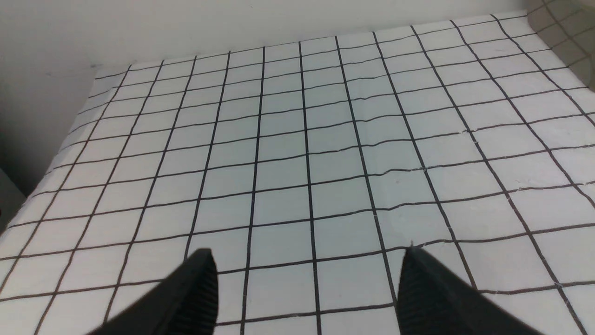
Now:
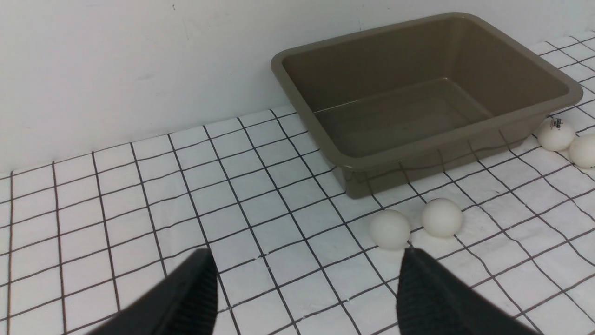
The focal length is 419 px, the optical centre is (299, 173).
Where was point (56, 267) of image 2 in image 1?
[258, 115]
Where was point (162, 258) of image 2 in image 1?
[356, 121]
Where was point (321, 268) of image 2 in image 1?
[548, 150]
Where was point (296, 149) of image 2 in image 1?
[521, 47]
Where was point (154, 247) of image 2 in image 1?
[348, 111]
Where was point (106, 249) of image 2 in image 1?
[303, 108]
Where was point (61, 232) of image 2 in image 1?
[265, 93]
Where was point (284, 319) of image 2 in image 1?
[493, 188]
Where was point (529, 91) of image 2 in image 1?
out of view
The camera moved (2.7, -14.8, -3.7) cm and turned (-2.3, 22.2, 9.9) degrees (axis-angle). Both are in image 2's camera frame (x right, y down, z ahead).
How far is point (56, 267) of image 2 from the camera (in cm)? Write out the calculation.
Match in image 1: (258, 115)
Lens distortion: small
Without the rotation = (258, 115) rotated by (2.3, -22.2, -9.9) degrees = (65, 113)
Shift in y = 113 - 267 = -154 px
Pixels from centre = 113 - 173 = -60 px
Depth = (focal length × move down - pixels from centre × move ahead) / shift = (419 × (-14.8) - (-60) × (-3.7)) / (-154) = (-6201.2 - 222) / (-154) = -6423.2 / (-154) = 41.7 cm
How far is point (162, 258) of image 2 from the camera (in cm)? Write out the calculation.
Match in image 1: (356, 121)
Lens distortion: small
Without the rotation = (356, 121) rotated by (2.3, -22.2, -9.9) degrees = (180, 107)
Shift in y = 107 - 258 = -151 px
Pixels from centre = 107 - 173 = -66 px
Depth = (focal length × move down - pixels from centre × move ahead) / shift = (419 × (-14.8) - (-66) × (-3.7)) / (-151) = (-6201.2 - 244.2) / (-151) = -6445.4 / (-151) = 42.7 cm
